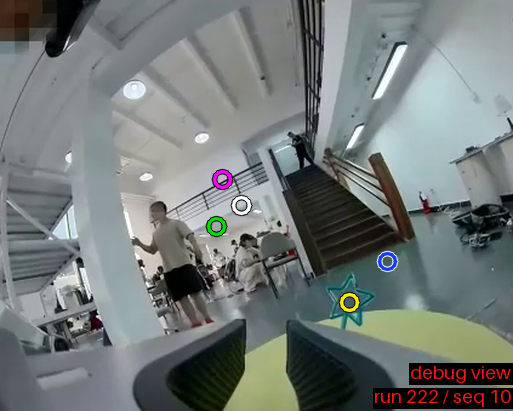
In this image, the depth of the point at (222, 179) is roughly 7.07 m.
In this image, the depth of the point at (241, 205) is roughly 6.63 m.
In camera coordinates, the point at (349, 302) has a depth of 1.22 m.
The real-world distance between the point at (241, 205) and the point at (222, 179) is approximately 1.33 m.
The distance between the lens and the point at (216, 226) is 7.04 m.
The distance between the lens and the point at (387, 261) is 1.62 m.
